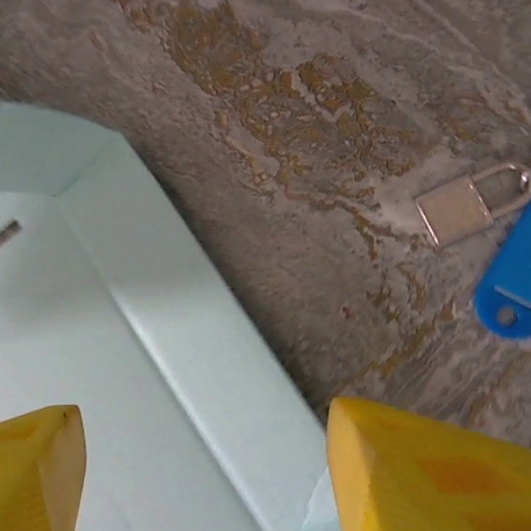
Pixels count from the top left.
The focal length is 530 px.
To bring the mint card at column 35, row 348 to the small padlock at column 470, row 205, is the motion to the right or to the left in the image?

Right

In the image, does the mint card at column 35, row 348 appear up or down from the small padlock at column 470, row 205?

Down

